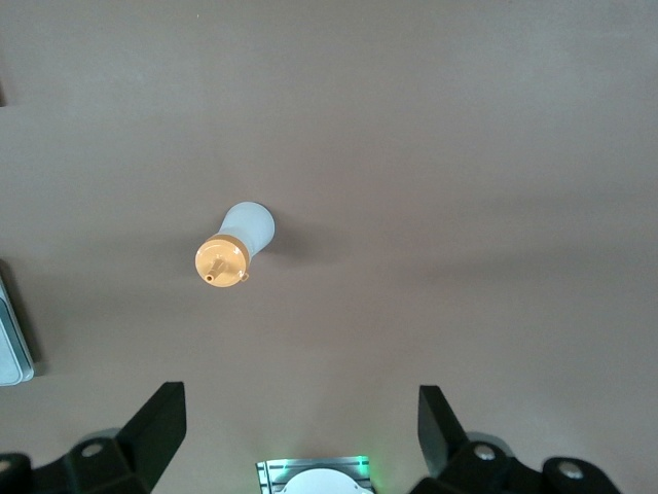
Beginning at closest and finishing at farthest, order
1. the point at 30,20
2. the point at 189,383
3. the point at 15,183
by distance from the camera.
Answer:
the point at 30,20
the point at 15,183
the point at 189,383

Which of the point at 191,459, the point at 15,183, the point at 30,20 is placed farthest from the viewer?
the point at 191,459

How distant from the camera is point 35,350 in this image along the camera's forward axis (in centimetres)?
63.2

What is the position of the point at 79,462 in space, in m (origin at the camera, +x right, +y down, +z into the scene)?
(-0.064, 0.055, 0.101)

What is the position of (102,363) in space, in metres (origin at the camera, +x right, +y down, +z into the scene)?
(-0.370, 0.186, 0.637)

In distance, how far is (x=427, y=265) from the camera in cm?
57.8

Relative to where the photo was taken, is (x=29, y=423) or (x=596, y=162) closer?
(x=596, y=162)

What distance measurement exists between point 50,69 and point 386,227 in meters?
0.484

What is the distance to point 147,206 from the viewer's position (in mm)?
558

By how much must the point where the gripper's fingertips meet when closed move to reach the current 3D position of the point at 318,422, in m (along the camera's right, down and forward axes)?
(-0.012, 0.232, 0.503)

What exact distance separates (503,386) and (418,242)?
287 mm

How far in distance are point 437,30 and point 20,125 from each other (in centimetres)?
55.8

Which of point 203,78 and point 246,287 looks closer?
point 203,78

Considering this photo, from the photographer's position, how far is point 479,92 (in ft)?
1.662

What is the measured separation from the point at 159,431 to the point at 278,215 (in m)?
0.445

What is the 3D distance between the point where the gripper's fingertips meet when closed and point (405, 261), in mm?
432

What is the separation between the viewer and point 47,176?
0.547 metres

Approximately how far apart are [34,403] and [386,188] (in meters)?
0.678

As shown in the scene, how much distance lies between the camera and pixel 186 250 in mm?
577

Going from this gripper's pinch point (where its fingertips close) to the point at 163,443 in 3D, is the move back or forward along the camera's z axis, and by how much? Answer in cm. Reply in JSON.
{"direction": "back", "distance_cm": 3.3}

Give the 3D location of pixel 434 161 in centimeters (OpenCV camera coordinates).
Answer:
(13.8, -11.7, 53.3)

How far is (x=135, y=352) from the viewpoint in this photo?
630 millimetres

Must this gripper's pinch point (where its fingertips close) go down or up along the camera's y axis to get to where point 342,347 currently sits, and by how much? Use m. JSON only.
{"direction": "down", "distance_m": 0.094}

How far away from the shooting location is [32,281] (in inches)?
23.44

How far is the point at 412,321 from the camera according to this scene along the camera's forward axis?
607 mm

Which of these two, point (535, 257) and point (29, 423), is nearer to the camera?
point (535, 257)

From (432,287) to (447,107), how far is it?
0.826 feet
